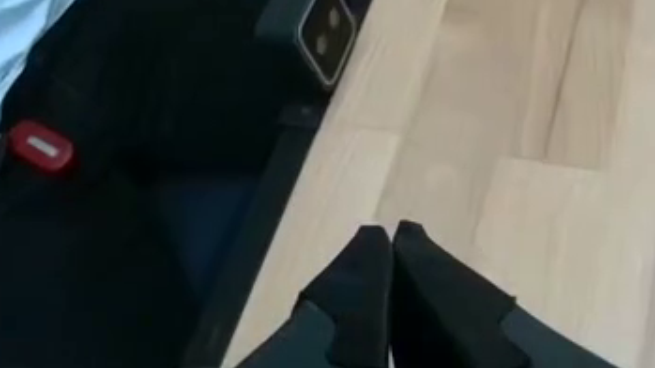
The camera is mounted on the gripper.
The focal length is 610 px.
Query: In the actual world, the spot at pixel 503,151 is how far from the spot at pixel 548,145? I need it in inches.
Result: 0.8 in.
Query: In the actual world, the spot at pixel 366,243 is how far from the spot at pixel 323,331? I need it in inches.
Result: 1.2 in.
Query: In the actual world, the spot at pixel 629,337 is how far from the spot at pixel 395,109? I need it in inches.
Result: 5.8 in.
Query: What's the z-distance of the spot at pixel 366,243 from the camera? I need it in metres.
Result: 0.096 m.
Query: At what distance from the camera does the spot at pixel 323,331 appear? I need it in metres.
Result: 0.068 m.
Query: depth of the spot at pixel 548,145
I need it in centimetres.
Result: 27.1 cm.
